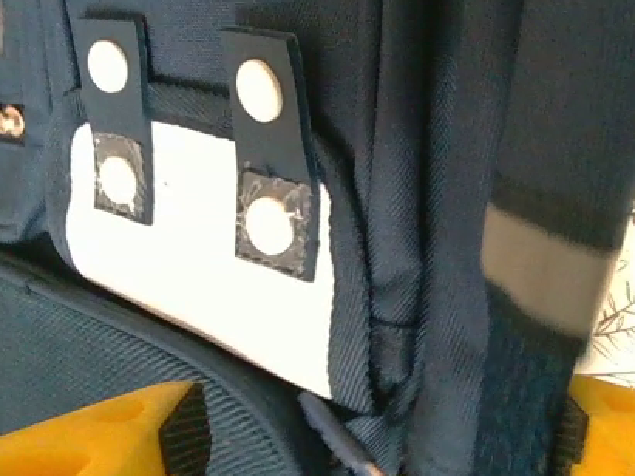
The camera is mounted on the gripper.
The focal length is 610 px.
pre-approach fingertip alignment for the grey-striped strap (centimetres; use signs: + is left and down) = -2.7, -2.2
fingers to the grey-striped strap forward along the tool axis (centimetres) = 0.5
